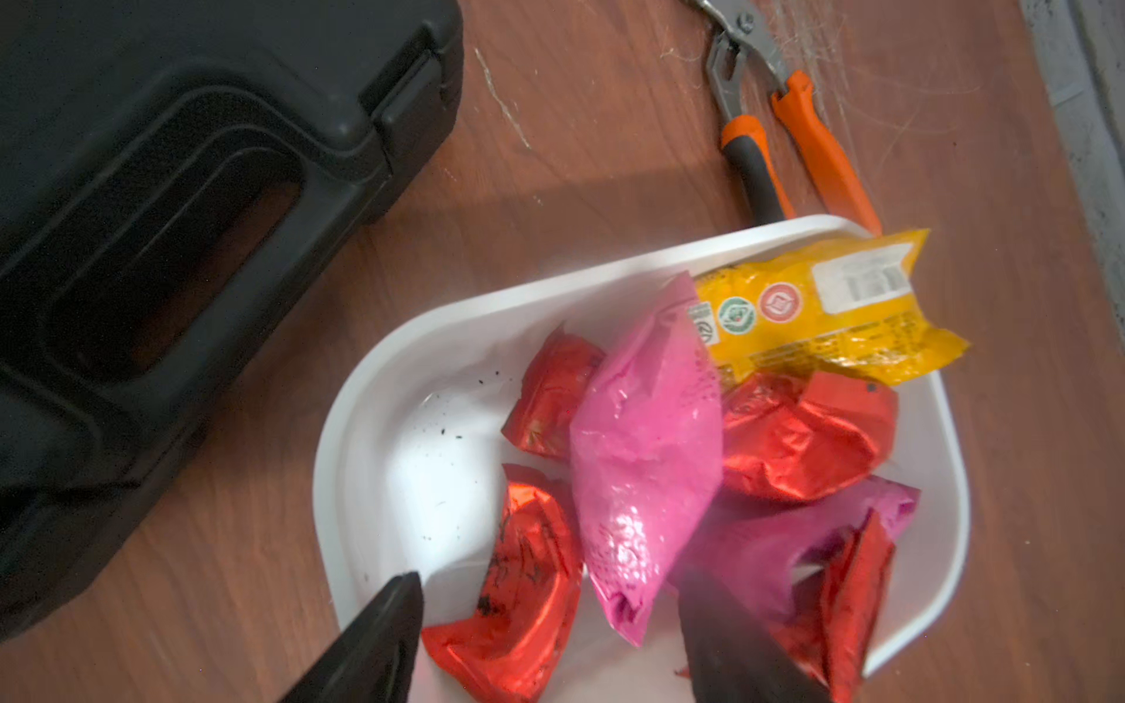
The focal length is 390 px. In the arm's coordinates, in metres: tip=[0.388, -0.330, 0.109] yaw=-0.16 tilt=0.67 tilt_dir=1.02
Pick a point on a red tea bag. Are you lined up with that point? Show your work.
Red tea bag: at (517, 565)
Where the gripper would land if it went straight down: (507, 519)
Offset right in the picture ≈ 0.004 m
Offset up in the picture ≈ -0.017 m
Picture right, in the arm's axes = (cos(yaw), sin(yaw)) = (cos(-0.16), sin(-0.16)) = (0.987, -0.159)
Picture up, in the arm's axes = (-sin(yaw), cos(yaw)) = (0.159, 0.987)
Move = offset right · picture right + offset up · picture up = 0.004 · (0.987, -0.159) + (-0.017) · (0.159, 0.987) = (0.001, -0.017) m
Goal = tip + move = (0.388, -0.330) + (0.001, -0.017) = (0.389, -0.347) m
Length of the move = √(0.001² + (-0.017)²) = 0.017 m
Lined up (within 0.02 m)? 0.017 < 0.02, so yes
